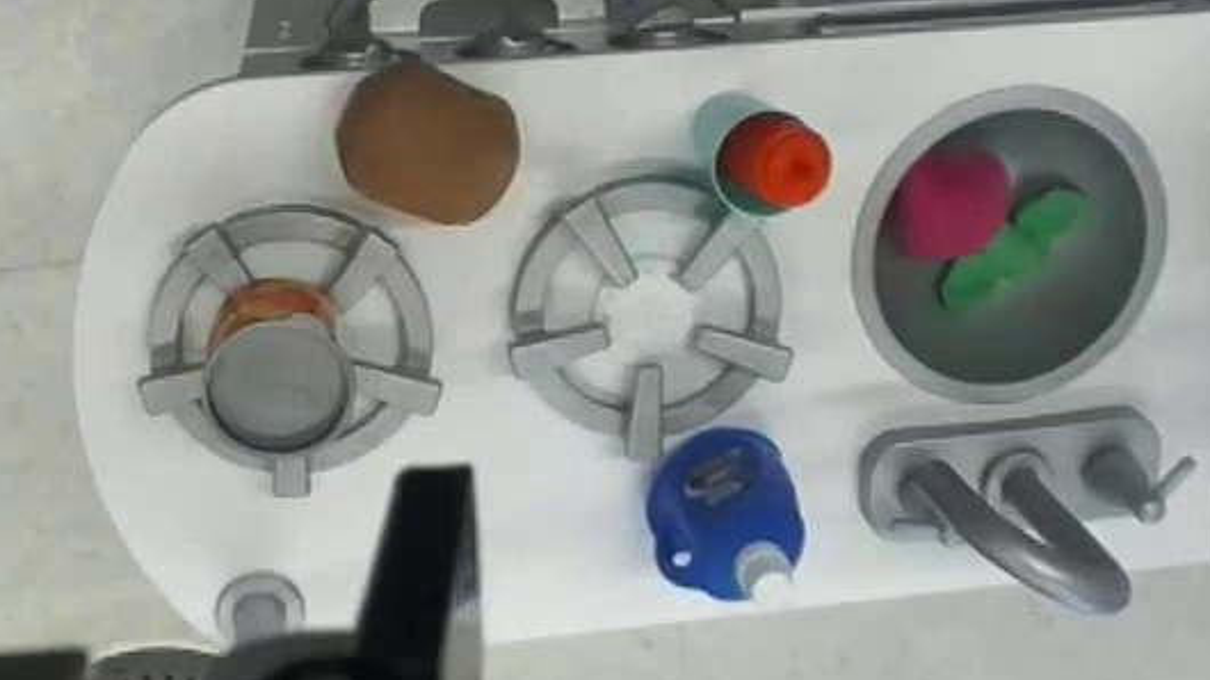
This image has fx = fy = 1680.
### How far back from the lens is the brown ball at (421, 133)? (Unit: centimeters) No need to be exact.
70 centimeters from the camera.

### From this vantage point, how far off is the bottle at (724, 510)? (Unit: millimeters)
It's 826 millimeters away.

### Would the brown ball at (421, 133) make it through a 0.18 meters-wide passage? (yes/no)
yes

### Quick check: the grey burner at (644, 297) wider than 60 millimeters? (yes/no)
yes

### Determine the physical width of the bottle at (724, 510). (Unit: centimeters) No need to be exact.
I'd put it at 8 centimeters.

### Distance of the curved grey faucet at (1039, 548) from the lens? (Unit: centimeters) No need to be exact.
80 centimeters.

